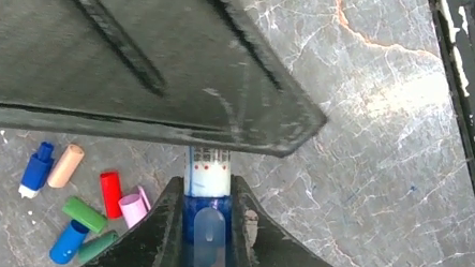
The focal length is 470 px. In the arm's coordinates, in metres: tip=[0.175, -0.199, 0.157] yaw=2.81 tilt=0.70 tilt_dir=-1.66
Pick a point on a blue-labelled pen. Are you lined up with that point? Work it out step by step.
Blue-labelled pen: at (208, 175)
Spot straight below the gripper: (256, 109)
Error right in the picture: about 0.008 m (as if seen from straight overhead; perspective puts the point's pixel left of the landing spot)
Error up in the picture: about 0.014 m (as if seen from straight overhead; perspective puts the point's pixel below the landing spot)
Picture right, in the arm's axes = (cos(yaw), sin(yaw)) = (cos(2.81), sin(2.81)) = (-0.946, 0.326)
Picture up, in the arm's axes = (-sin(yaw), cos(yaw)) = (-0.326, -0.946)
Move = error right * picture right + error up * picture up = 0.008 * (-0.946, 0.326) + 0.014 * (-0.326, -0.946) = (-0.012, -0.011) m
Target = tip + move = (0.175, -0.199) + (-0.012, -0.011) = (0.163, -0.210) m
Length of the move = sqrt((-0.012)^2 + (-0.011)^2) = 0.016 m
Lined up (within 0.02 m)? 0.016 < 0.02, so yes
